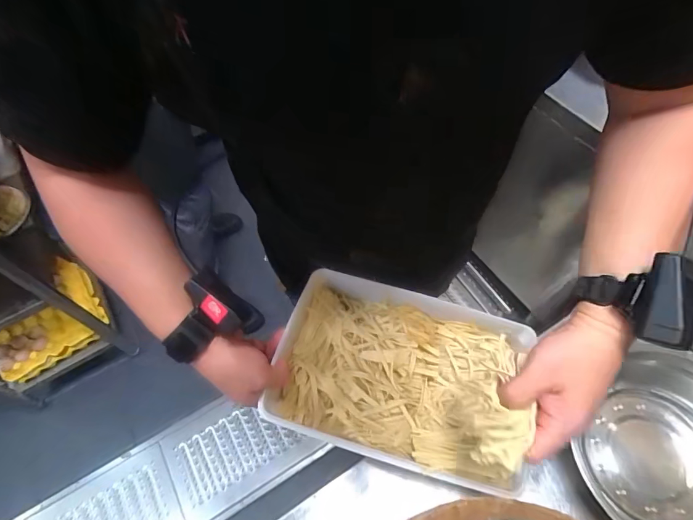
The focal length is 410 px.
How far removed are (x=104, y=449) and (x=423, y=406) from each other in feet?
3.878

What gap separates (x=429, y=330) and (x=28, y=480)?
135.1 cm

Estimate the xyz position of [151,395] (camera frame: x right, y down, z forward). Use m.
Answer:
(-0.635, 0.442, 1.321)

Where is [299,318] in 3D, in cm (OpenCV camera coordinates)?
(-5.9, 7.5, 51.8)

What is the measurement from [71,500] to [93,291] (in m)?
0.615

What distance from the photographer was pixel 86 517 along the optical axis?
1.139 meters

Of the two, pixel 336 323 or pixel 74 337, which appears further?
pixel 74 337

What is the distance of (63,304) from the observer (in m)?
1.059

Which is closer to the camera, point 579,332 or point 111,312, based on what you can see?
point 579,332

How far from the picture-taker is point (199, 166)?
3.868ft

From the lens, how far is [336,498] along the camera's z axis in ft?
1.679

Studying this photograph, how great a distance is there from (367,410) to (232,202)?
1.327 m

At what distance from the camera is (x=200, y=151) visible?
120.1 centimetres

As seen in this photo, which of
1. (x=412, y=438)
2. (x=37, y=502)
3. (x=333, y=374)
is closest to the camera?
(x=412, y=438)

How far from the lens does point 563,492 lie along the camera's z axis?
486 millimetres

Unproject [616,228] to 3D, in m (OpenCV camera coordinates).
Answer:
(0.240, -0.028, 0.361)

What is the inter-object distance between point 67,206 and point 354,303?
349 millimetres

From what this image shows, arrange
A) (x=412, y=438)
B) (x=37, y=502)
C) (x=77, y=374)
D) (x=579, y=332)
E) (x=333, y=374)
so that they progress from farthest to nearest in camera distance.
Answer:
(x=77, y=374)
(x=37, y=502)
(x=333, y=374)
(x=412, y=438)
(x=579, y=332)

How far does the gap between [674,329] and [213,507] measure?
1236 mm

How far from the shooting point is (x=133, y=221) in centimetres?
41.2

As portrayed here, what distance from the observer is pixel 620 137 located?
377 mm

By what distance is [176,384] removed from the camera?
133.7 centimetres

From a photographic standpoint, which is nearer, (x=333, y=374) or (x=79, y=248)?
(x=79, y=248)
